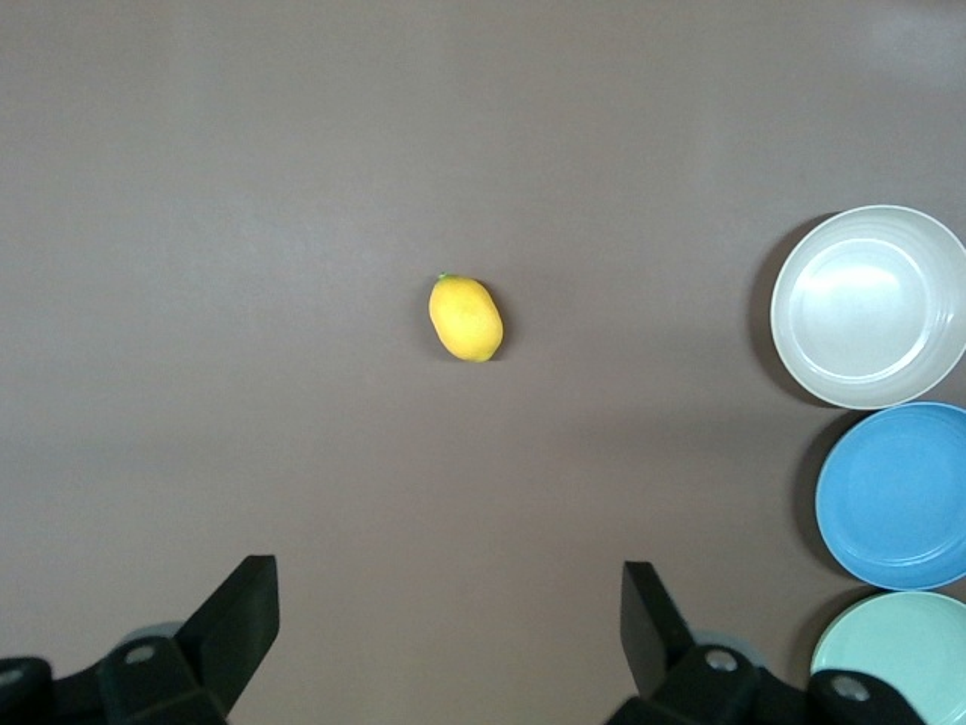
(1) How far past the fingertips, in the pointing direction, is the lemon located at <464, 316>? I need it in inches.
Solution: 15.1
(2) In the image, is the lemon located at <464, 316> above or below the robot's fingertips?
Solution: above
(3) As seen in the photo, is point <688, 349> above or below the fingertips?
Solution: above
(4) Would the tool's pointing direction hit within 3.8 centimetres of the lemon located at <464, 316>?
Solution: nope
